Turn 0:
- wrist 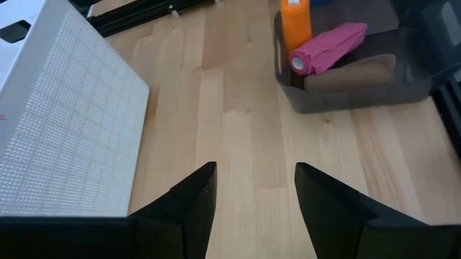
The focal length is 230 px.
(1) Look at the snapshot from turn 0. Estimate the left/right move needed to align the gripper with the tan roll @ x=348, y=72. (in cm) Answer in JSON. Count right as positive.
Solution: {"right_cm": 14.3}
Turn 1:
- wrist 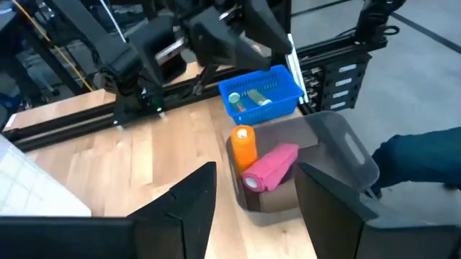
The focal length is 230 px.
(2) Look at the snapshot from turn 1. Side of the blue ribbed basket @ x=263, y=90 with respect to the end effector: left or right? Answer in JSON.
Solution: {"estimate": "right"}
